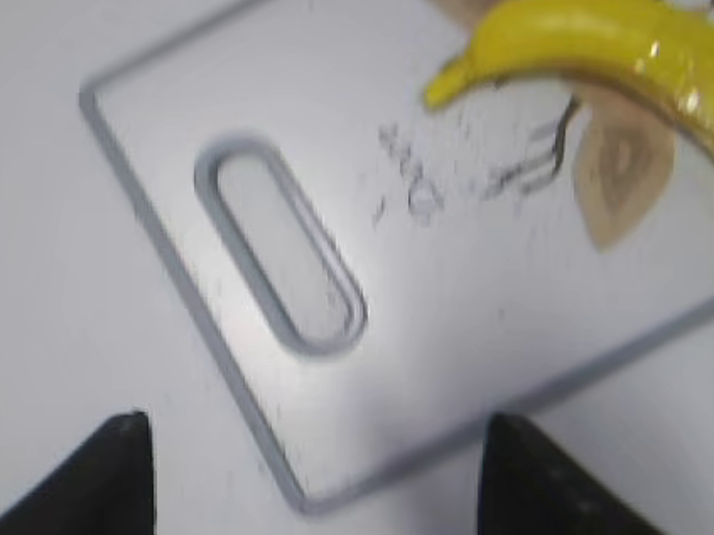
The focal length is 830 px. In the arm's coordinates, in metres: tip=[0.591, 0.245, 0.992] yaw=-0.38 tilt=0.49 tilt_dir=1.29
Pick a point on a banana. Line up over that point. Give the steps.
Banana: pixel (650, 46)
Spot straight below the gripper: (335, 405)
Gap right in the image ≈ 0.115 m
Gap up in the image ≈ 0.134 m
Image right, in the arm's axes = (cos(yaw), sin(yaw)) = (cos(-0.38), sin(-0.38)) = (0.929, -0.371)
Image up, in the arm's axes = (-sin(yaw), cos(yaw)) = (0.371, 0.929)
Move = gap right × image right + gap up × image up = 0.115 × (0.929, -0.371) + 0.134 × (0.371, 0.929) = (0.157, 0.082) m
Target = tip + move = (0.591, 0.245) + (0.157, 0.082) = (0.748, 0.327) m
Length of the move = √(0.157² + 0.082²) = 0.177 m
Lined up already (within 0.02 m)? 0.177 ≥ 0.02, so no
